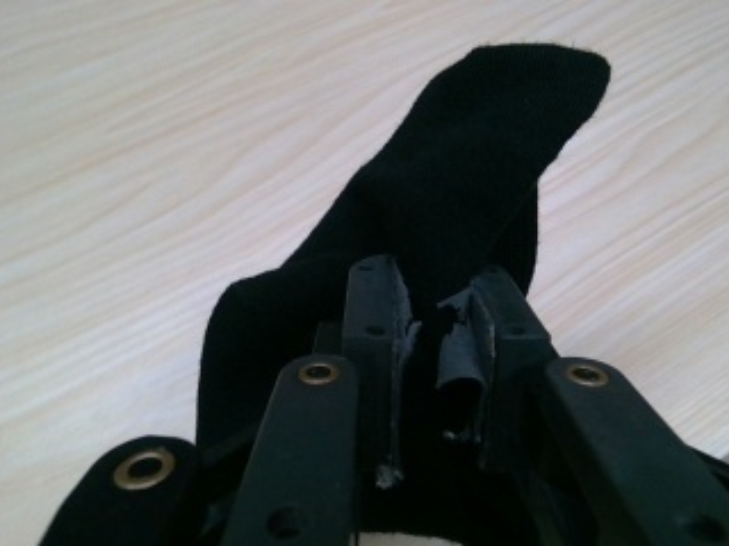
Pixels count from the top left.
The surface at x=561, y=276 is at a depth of 0.22 m.
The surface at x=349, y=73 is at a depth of 0.28 m.
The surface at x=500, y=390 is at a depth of 0.08 m.
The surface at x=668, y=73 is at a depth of 0.27 m.
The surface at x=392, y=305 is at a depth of 0.09 m.
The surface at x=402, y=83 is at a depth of 0.28 m.
